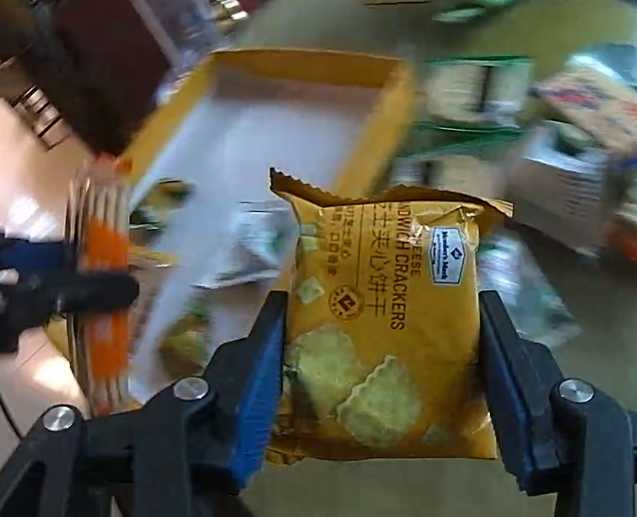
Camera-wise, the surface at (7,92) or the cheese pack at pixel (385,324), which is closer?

Looks like the cheese pack at pixel (385,324).

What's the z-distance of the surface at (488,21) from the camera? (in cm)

It's roughly 40 centimeters from the lens.

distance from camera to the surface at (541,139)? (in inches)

Close to 10 inches.

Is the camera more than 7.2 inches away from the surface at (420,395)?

No

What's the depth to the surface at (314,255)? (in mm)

About 111 millimeters from the camera.

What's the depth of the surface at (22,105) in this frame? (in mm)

About 2132 millimeters from the camera.

